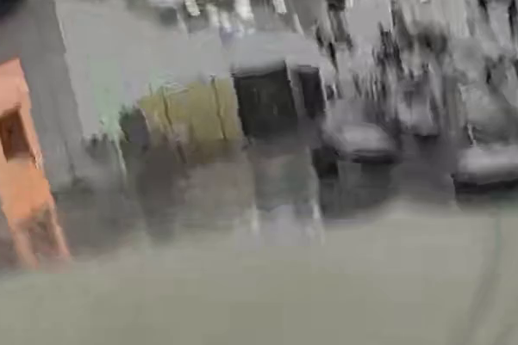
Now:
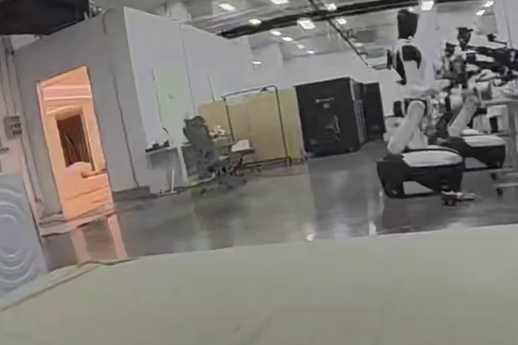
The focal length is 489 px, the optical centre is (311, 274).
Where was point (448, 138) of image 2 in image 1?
[385, 117]
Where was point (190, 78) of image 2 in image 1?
[127, 67]
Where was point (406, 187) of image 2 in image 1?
[340, 173]
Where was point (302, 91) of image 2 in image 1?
[238, 78]
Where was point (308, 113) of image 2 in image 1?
[246, 100]
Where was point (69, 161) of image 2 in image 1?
[8, 159]
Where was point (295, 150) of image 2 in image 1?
[233, 137]
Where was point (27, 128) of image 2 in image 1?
out of view
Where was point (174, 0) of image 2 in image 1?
out of view
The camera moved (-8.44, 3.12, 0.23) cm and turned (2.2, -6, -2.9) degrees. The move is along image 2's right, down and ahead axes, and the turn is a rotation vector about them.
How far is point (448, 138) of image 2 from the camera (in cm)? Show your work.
In image 1: (385, 117)
Lens distortion: too large to triangulate
Estimated depth ≈ 455.0 cm
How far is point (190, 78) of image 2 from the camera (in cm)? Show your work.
In image 1: (127, 67)
Lens distortion: too large to triangulate
Estimated depth ≈ 768.7 cm
